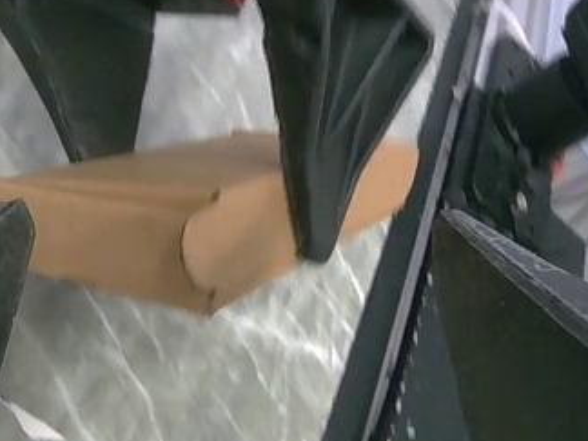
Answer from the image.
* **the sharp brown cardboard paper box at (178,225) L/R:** left
